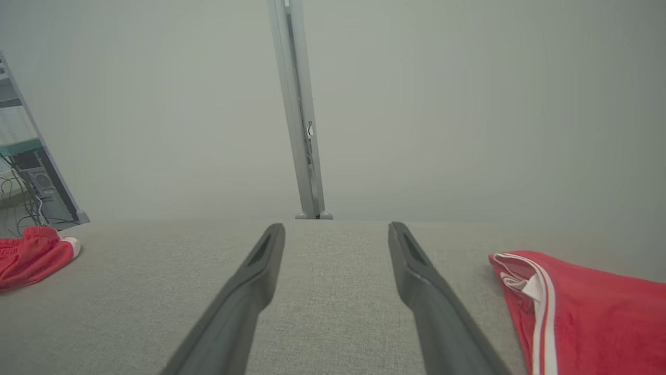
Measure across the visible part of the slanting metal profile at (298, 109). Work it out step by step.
Real span ~ 7.5 cm
Endpoints: (285, 111), (313, 107)
Apparent span = sqrt((313 - 285)**2 + (111 - 107)**2) = 28 px
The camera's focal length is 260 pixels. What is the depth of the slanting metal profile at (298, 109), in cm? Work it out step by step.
Distance = focal length * real span / apparent span = 260 * 7.5 / 28 = 69.6 cm
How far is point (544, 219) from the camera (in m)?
0.611
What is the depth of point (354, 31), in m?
0.571
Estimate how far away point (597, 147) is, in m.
0.524
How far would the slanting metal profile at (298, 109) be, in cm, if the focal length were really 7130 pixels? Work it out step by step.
Distance = focal length * real span / apparent span = 7130 * 7.5 / 28 = 1909.8 cm
